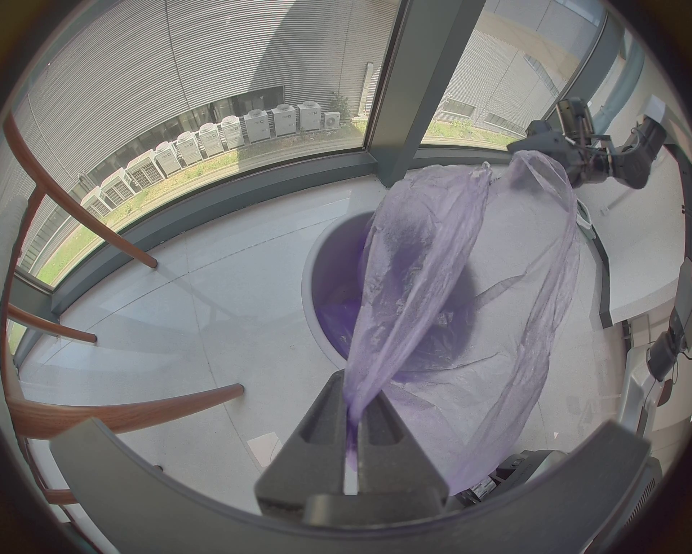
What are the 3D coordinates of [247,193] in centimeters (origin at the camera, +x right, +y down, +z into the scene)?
(-26.5, -22.2, 44.1)

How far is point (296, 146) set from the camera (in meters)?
0.470

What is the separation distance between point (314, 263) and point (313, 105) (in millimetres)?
465

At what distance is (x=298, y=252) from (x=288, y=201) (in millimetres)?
169

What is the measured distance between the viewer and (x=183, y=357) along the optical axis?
0.315 m

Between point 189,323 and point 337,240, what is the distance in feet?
1.300

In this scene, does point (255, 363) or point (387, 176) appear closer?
point (255, 363)

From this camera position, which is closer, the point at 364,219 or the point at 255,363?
the point at 364,219

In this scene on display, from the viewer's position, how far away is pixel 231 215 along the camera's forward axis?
18.00 inches

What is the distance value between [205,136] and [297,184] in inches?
10.99

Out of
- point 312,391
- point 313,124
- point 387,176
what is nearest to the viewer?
point 312,391

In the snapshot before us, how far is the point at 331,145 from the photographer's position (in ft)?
1.694

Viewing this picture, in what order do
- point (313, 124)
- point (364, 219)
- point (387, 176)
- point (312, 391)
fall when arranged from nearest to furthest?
point (364, 219), point (312, 391), point (313, 124), point (387, 176)

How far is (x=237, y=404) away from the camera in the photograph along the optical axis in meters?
0.307

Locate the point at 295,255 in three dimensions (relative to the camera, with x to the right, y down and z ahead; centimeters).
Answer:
(-12.5, -5.3, 44.8)

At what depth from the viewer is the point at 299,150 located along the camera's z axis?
0.486 meters

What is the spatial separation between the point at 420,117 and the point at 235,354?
69.0 centimetres

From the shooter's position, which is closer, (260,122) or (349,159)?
(260,122)

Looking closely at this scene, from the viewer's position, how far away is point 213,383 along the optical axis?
12.29 inches

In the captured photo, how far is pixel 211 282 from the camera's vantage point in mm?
388

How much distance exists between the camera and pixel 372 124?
478mm

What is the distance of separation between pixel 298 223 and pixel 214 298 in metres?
0.283

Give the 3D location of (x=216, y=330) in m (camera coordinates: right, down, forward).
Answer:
(-0.288, 0.118, 0.353)
